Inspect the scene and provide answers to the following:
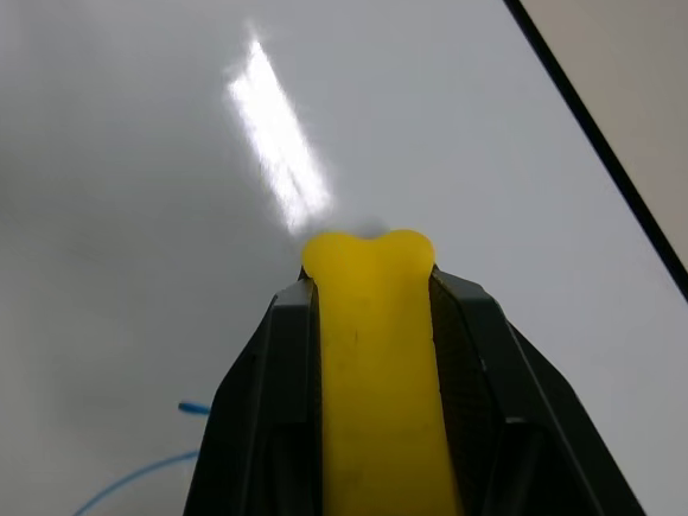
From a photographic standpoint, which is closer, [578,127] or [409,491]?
[409,491]

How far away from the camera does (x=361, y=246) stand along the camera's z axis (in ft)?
0.33

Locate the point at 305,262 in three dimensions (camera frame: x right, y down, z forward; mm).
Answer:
(-8, 1, 99)

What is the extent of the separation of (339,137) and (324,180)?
0.045 feet

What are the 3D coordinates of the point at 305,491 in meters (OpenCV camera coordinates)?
(-0.005, 0.032, 0.063)

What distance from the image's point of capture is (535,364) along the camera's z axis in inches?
2.76

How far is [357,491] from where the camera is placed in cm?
7.5

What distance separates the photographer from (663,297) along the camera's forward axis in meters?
0.13

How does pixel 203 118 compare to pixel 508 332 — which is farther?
pixel 203 118

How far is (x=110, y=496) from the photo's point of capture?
102mm

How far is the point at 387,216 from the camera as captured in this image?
0.13 meters

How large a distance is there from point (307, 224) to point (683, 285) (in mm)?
105

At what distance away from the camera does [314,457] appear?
0.06 metres

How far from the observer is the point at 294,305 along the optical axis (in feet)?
0.27

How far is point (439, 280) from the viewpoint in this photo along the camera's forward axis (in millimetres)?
91

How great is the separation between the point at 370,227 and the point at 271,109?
0.04 m

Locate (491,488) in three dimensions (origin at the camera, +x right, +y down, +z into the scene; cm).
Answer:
(2.1, 3.2, 6.7)

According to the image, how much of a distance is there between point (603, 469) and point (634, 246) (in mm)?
88

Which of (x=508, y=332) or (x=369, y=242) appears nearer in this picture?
(x=508, y=332)

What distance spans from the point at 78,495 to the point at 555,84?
16.0 cm
